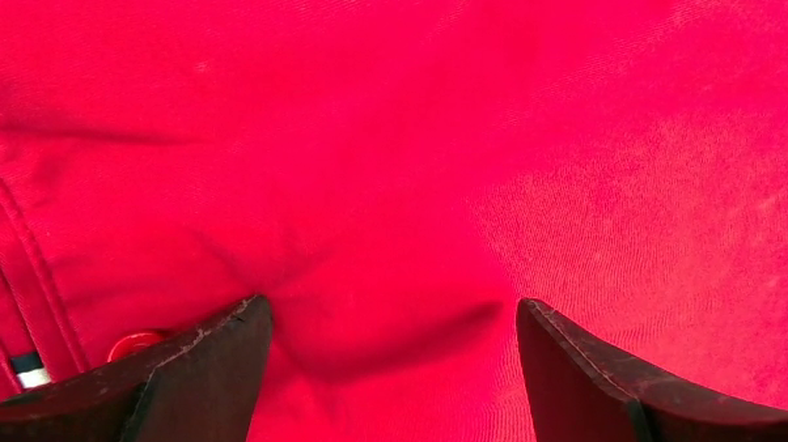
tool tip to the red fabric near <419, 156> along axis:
3.2 centimeters.
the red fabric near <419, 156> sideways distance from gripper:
Right: 0.8 centimeters.
